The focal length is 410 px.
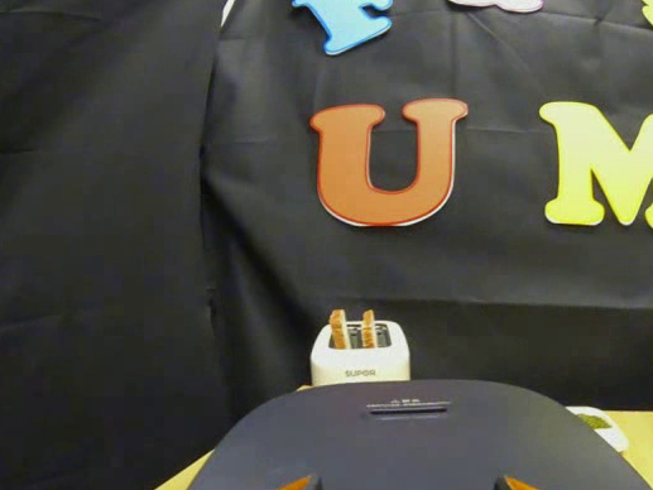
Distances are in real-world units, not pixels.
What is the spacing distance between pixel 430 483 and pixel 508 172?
65.5cm

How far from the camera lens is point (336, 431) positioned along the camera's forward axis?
7.77 inches

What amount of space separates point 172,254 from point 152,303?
0.116 metres

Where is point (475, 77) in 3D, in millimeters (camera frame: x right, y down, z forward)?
(264, -393, 703)

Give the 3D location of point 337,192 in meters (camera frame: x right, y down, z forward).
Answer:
(0.018, -0.113, 0.763)

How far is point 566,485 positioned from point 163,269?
77.6cm

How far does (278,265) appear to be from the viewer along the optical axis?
787 mm

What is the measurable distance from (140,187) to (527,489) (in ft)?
2.651

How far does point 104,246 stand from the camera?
0.678 m

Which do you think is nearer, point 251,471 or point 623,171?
point 251,471

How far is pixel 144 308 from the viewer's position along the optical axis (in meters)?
0.725

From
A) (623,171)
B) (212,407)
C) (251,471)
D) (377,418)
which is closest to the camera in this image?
(251,471)

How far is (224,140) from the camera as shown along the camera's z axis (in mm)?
843

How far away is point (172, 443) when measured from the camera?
707 mm

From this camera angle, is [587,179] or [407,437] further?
[587,179]

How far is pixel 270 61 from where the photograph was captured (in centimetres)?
84.5

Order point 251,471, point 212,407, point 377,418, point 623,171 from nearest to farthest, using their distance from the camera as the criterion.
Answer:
point 251,471 < point 377,418 < point 623,171 < point 212,407

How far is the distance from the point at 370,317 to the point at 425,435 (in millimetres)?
399

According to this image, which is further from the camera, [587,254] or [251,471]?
[587,254]

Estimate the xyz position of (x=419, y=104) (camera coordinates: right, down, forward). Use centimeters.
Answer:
(16.2, -31.8, 73.2)

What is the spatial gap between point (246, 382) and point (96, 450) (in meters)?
0.377

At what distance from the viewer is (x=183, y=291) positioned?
787 millimetres

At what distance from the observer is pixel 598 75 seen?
61.2cm
